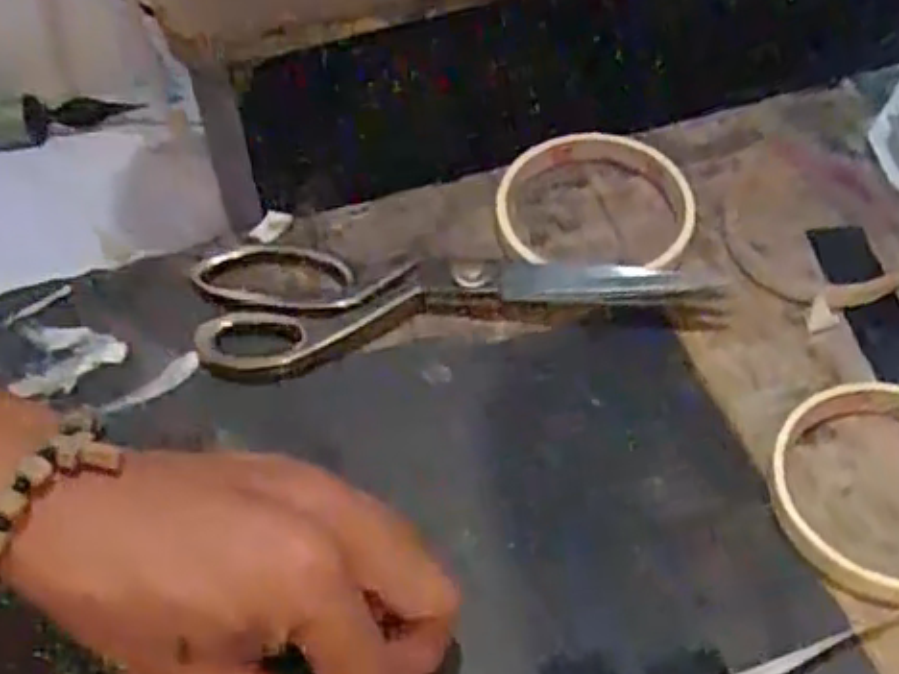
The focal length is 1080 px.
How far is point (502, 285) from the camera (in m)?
0.469
